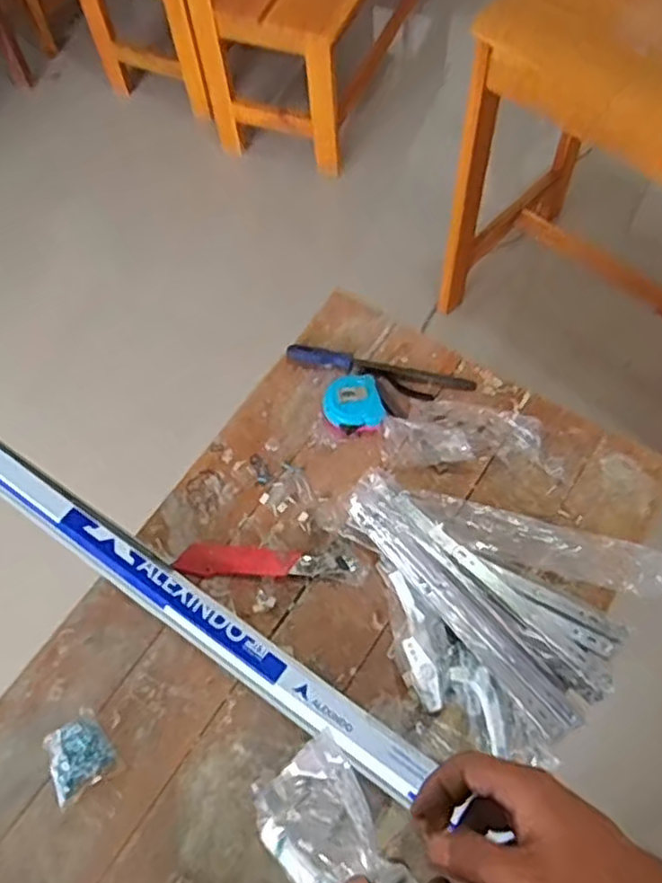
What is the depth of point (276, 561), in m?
0.755
